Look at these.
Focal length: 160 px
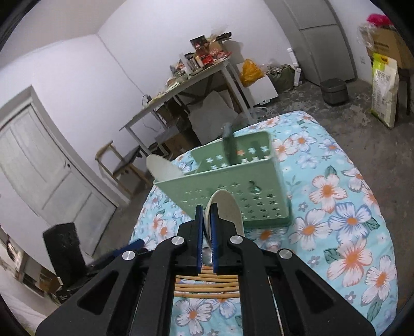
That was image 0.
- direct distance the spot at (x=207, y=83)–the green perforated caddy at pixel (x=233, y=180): 7 feet
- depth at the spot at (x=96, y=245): 5 feet
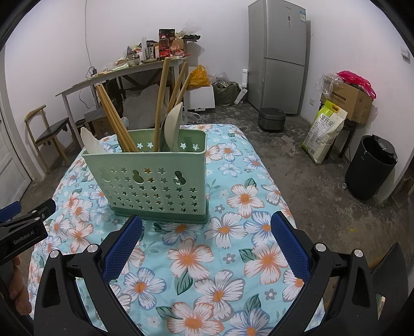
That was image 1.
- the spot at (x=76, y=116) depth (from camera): 5 feet
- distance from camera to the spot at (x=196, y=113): 6 feet
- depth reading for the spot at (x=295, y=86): 5 feet
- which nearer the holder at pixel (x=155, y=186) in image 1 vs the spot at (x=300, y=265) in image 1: the spot at (x=300, y=265) in image 1
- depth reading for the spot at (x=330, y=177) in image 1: 3 feet
